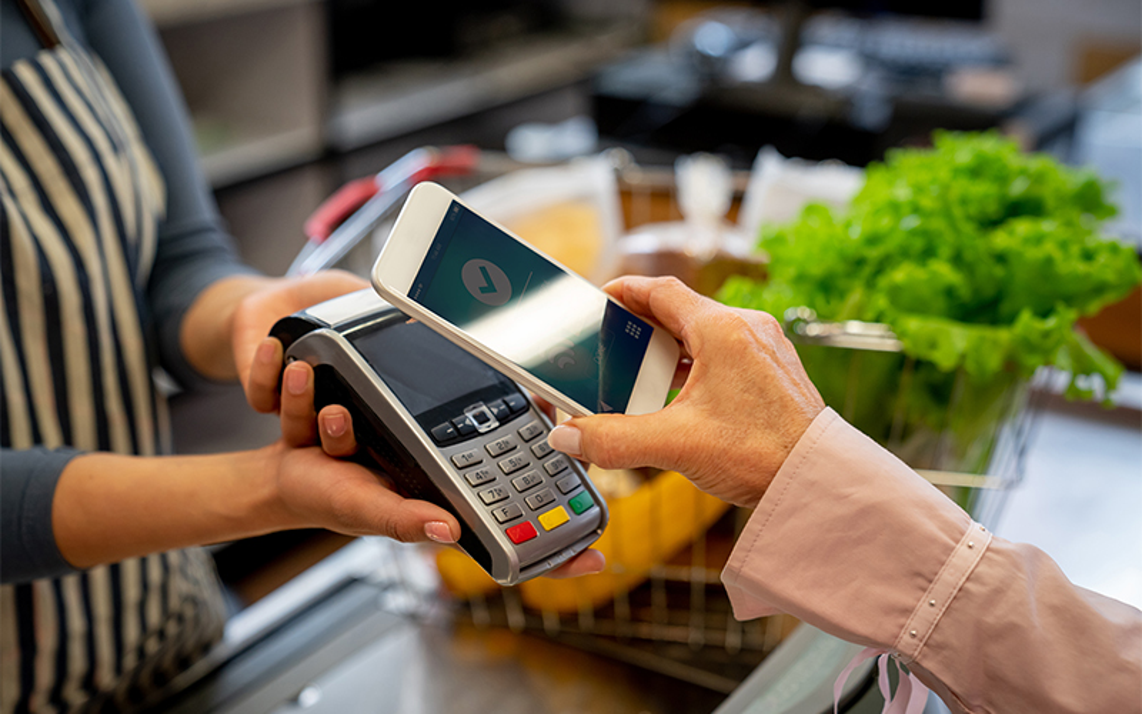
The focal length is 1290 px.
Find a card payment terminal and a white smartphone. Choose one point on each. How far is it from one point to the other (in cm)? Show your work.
Card payment terminal: pixel (448, 433), depth ≈ 53.3 cm
White smartphone: pixel (521, 309), depth ≈ 54.4 cm
Offset in the image plane ≈ 6.0 cm
Depth offset = 54.4 - 53.3 = 1.1 cm
Straight-line distance = √(offset in the image plane² + depth offset²) = √(6.0² + 1.1²) = 6.1 cm
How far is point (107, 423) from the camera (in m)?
0.767
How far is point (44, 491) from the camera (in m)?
0.614
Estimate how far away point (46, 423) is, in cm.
73.2
